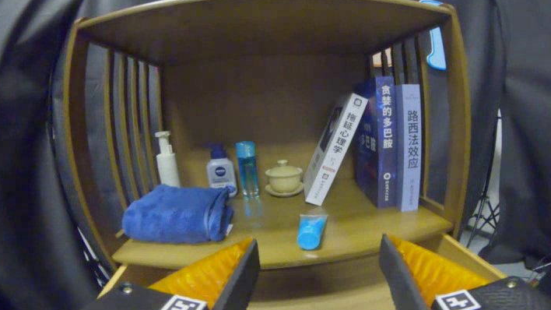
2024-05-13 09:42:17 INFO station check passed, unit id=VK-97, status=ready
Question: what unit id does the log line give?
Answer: VK-97

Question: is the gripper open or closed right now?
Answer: it's open

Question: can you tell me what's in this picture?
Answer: a wooden shelf holds a blue towel, a few bottles, a lidded cup on a saucer, a small blue tube and some books, with gripper jaws at the bottom edge.

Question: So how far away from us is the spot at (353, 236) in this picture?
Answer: 0.345 m

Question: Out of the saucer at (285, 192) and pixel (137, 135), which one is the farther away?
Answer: The saucer at (285, 192)

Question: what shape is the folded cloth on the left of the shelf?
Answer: it's roughly a rectangular bundle with soft, rounded edges.

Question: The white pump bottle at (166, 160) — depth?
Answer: 0.515 m

